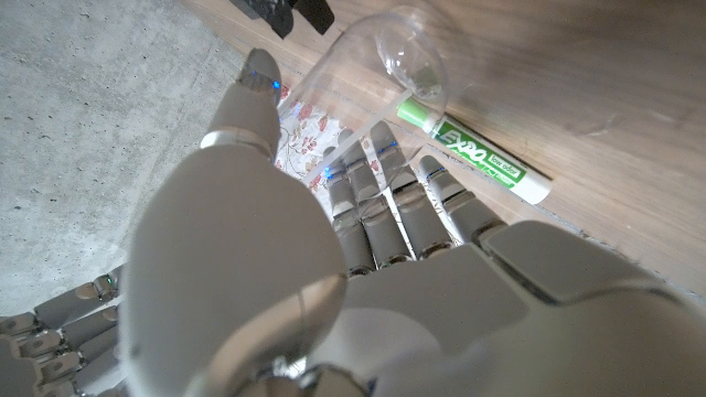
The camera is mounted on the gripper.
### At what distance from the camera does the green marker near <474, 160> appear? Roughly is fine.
18 cm

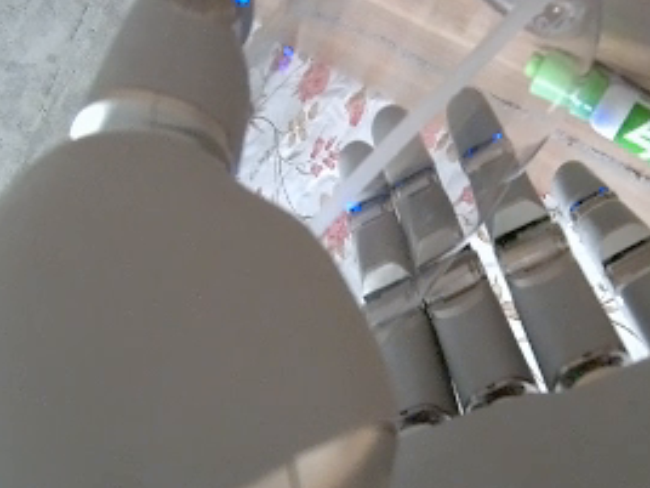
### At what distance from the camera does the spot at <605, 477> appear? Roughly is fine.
5 cm

